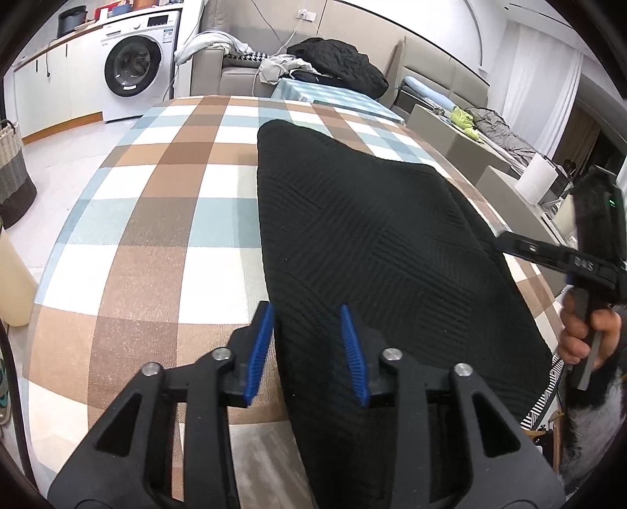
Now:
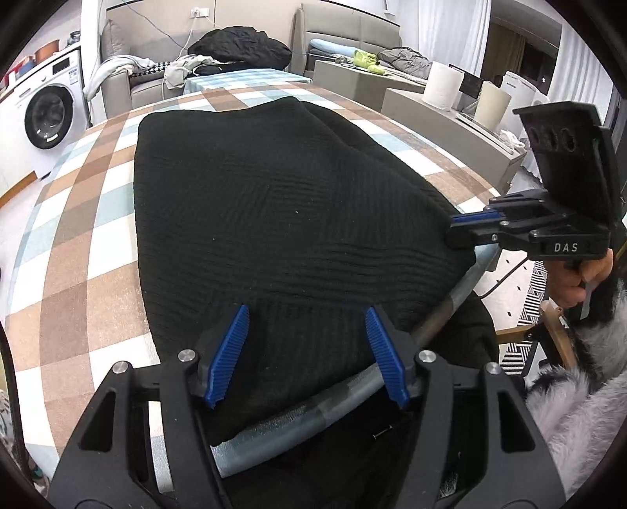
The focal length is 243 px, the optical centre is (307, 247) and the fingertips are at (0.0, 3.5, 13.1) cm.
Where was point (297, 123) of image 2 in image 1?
[434, 197]
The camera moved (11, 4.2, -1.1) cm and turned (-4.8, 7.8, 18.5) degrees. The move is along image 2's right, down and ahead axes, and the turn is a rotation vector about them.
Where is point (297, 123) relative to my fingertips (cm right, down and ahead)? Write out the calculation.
Same point in image 1: (434, 197)
Lens distortion: too large to triangulate
Depth by eye ≈ 28.3 cm
Right of the camera ≈ -1.3 cm
Down from the camera ≈ -16.1 cm
From the fingertips = (right, down, depth) − fingertips = (-1.3, -16.1, 28.3) − (0.0, 3.5, 13.1) = (-1.3, -19.6, 15.2) cm
Between the fingers? no
